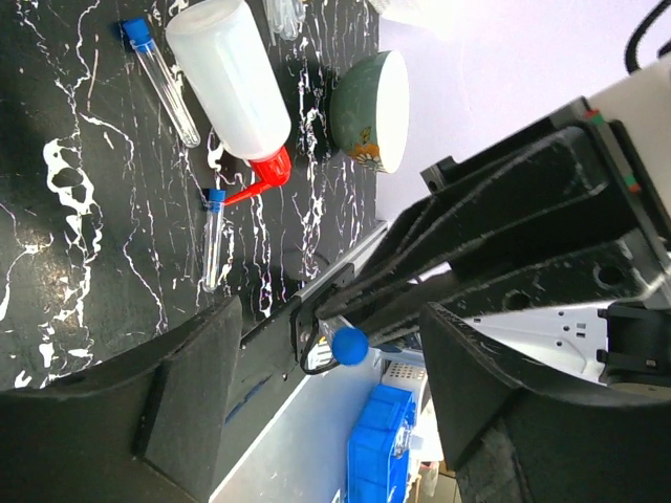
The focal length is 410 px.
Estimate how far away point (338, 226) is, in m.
0.604
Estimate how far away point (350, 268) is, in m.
0.657
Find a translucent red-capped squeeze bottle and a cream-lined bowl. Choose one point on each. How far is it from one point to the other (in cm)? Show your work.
Translucent red-capped squeeze bottle: pixel (231, 89), depth ≈ 28.2 cm
Cream-lined bowl: pixel (372, 110), depth ≈ 47.7 cm
Gap in the image plane ≈ 12.7 cm
Depth gap = 47.7 - 28.2 = 19.5 cm
Straight-line distance = √(gap in the image plane² + depth gap²) = √(12.7² + 19.5²) = 23.3 cm
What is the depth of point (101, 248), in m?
0.252
